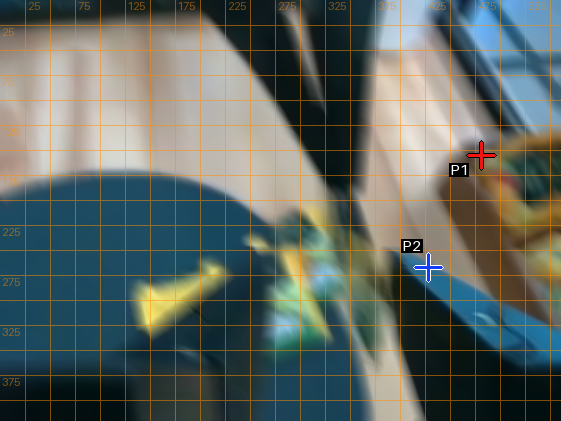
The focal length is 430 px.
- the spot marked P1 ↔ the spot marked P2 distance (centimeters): 30.0
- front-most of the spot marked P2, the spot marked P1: spot marked P2
